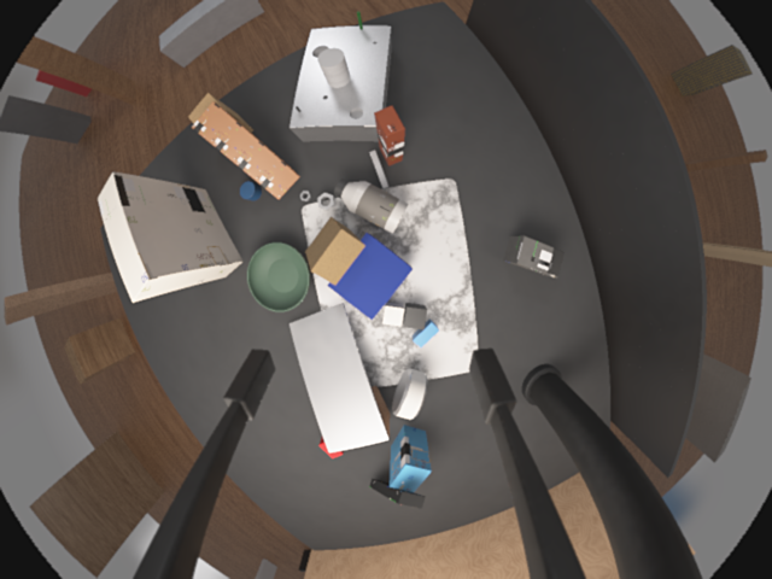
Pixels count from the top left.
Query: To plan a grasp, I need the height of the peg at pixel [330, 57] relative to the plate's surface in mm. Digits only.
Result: 60
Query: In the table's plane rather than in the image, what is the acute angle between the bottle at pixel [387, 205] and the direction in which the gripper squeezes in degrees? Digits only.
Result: 29
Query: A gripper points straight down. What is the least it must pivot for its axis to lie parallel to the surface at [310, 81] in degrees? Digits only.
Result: 90
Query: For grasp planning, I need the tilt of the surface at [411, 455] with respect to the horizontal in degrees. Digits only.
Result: 90
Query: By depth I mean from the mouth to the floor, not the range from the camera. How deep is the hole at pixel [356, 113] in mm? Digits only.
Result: 9
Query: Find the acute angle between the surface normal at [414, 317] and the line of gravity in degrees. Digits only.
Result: 0
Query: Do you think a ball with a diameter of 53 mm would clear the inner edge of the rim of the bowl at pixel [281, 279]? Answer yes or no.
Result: Yes.
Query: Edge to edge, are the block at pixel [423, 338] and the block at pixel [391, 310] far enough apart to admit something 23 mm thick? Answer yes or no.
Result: Yes.
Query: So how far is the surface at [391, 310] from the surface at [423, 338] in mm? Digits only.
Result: 72
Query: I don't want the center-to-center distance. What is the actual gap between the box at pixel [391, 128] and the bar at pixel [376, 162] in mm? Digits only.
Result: 10
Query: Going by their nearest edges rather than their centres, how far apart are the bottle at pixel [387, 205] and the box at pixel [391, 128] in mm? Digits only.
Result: 46
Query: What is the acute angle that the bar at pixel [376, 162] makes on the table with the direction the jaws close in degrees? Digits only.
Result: 72
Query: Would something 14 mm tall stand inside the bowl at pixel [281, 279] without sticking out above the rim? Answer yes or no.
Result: Yes.
